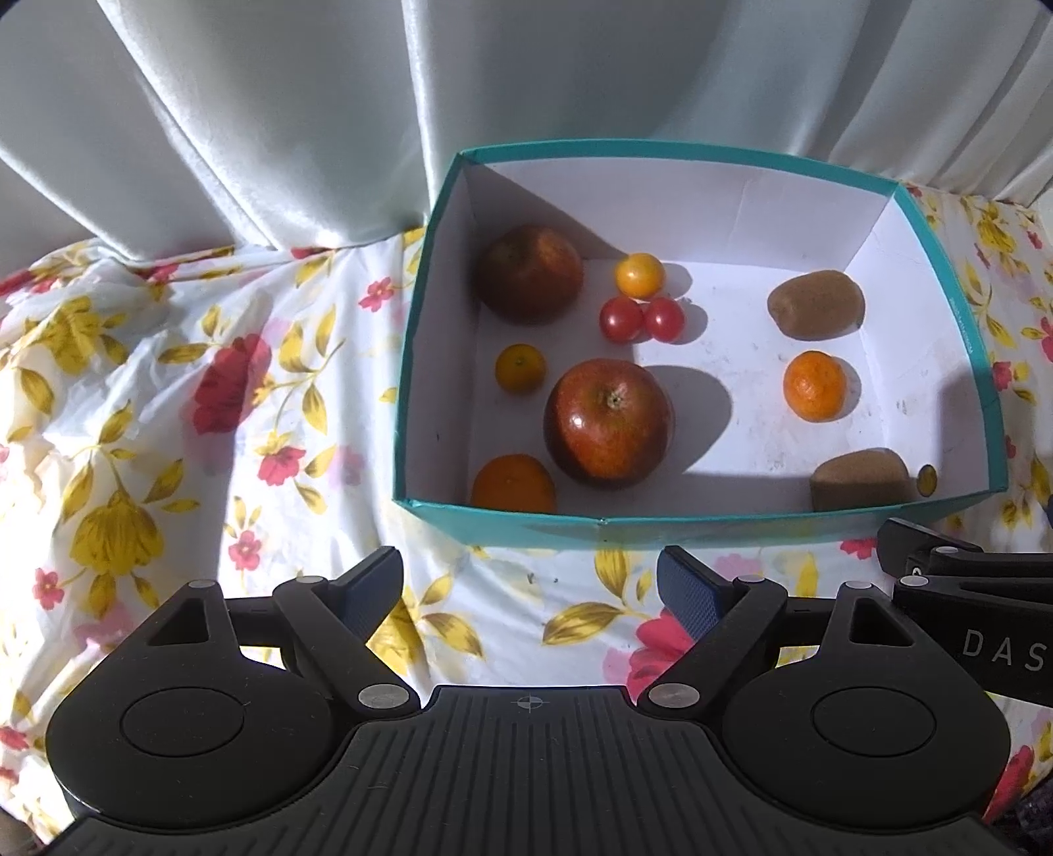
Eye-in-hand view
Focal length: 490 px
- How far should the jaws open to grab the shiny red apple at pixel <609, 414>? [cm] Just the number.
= 6.7
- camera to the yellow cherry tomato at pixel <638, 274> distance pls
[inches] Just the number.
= 11.9
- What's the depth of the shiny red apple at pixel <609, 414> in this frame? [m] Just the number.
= 0.242
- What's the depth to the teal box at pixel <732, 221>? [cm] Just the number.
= 28.7
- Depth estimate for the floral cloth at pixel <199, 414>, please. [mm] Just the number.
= 320
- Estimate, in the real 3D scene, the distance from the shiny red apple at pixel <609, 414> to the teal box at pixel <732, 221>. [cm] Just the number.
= 17.0
